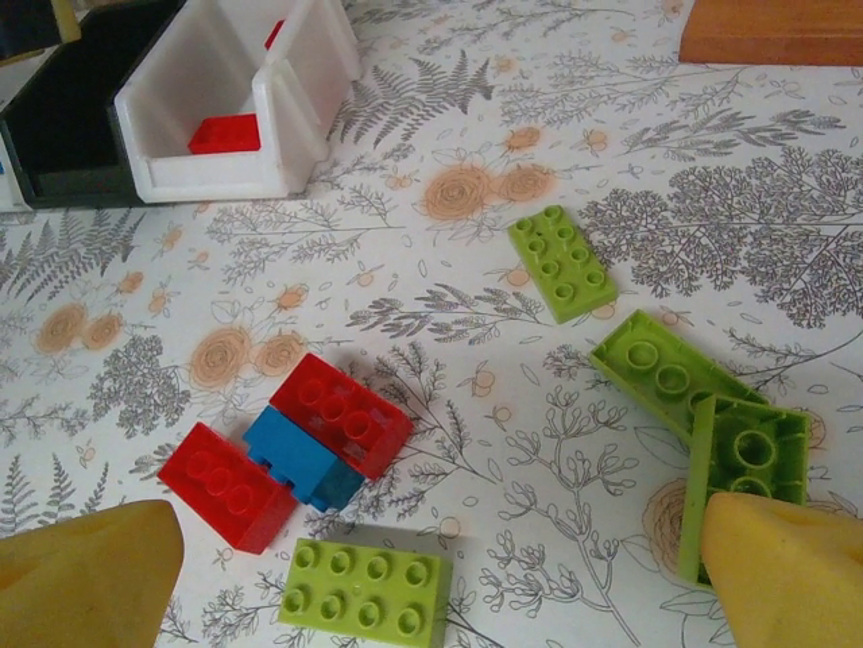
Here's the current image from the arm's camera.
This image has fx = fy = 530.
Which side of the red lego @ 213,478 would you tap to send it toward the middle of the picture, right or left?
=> left
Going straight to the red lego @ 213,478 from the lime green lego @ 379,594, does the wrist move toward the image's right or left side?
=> left
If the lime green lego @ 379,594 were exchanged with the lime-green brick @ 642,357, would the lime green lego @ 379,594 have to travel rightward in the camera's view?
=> yes
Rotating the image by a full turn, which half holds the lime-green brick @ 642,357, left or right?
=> right
